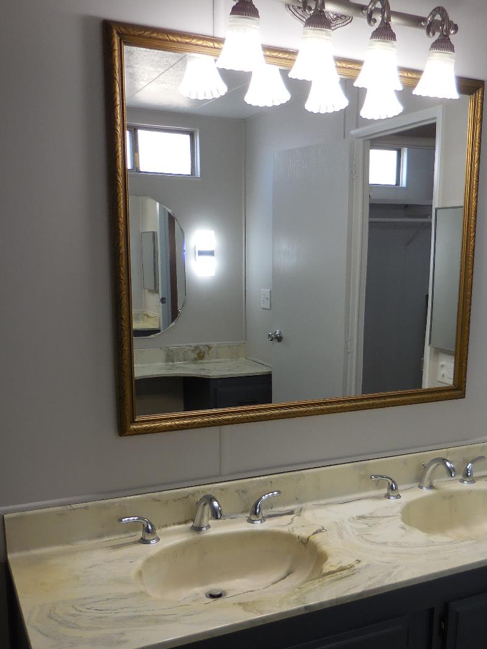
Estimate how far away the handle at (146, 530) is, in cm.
163.2
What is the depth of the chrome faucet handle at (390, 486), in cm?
197.4
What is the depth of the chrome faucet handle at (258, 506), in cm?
179.2
